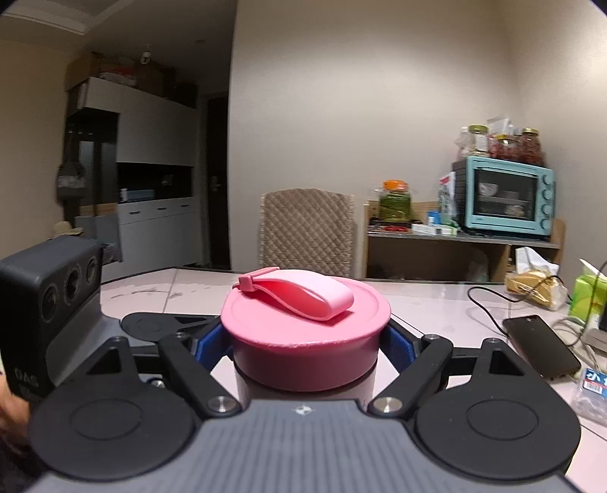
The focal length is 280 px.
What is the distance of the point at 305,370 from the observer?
0.10 metres

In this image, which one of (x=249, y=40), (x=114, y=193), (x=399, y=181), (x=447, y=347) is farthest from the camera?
(x=114, y=193)

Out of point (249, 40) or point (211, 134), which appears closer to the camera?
point (249, 40)

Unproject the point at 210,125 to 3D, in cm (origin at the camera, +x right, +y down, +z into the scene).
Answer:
(-108.2, -149.8, 291.2)

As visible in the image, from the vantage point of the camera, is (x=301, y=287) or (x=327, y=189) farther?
(x=327, y=189)

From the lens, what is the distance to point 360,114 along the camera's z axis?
122.3 centimetres

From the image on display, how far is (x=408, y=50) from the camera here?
107.6 centimetres

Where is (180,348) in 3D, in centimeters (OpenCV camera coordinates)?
(-4.0, 3.0, 8.3)

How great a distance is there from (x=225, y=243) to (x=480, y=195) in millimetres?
2691

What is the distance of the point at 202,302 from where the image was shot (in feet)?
1.63

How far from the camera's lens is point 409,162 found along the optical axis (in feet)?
3.98

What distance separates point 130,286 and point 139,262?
1951mm

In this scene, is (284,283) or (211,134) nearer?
(284,283)

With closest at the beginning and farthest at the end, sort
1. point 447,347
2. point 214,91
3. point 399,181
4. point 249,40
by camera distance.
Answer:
point 447,347 → point 399,181 → point 249,40 → point 214,91

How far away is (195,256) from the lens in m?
3.00

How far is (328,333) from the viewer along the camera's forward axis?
10.3 centimetres

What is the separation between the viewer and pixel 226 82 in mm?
2627

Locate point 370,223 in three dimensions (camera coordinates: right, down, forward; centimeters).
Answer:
(27.0, -13.0, 113.1)

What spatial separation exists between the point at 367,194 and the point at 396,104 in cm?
47.6

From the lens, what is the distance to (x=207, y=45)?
6.174 feet

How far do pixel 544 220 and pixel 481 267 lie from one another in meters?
0.37

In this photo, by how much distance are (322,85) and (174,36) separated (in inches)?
61.53

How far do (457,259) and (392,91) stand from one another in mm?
862
